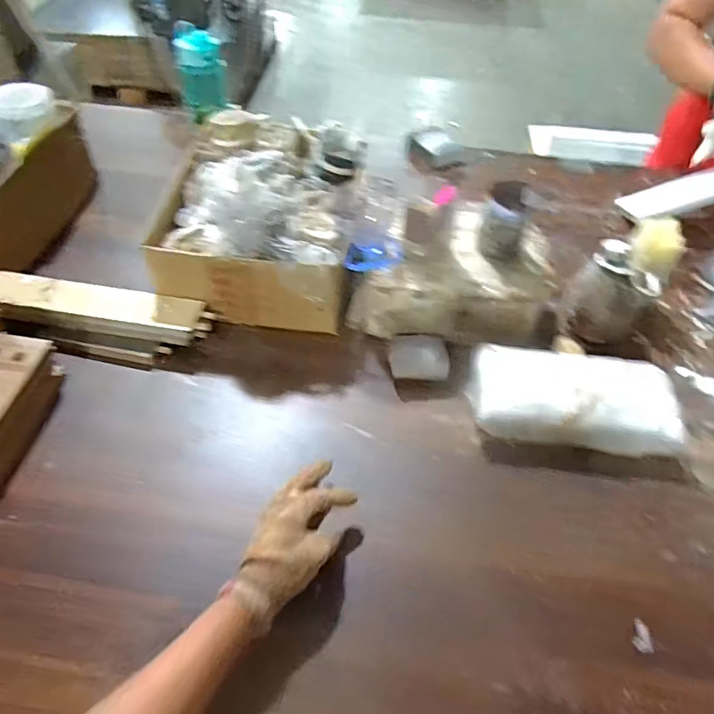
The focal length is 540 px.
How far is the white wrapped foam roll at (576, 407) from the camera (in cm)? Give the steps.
Endpoints: (465, 388), (681, 416)
Actual span ≈ 26.0 cm
Span in the image = √((681 - 465)² + (416 - 388)²) = 218 px
Depth = focal length × actual span / span in the image = 540 × 26.0 / 218 = 64.4 cm
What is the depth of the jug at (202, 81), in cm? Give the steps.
Endpoints: (192, 28), (209, 115)
Actual span ≈ 15.2 cm
Span in the image = √((209 - 192)² + (115 - 28)²) = 89 px
Depth = focal length × actual span / span in the image = 540 × 15.2 / 89 = 92.2 cm
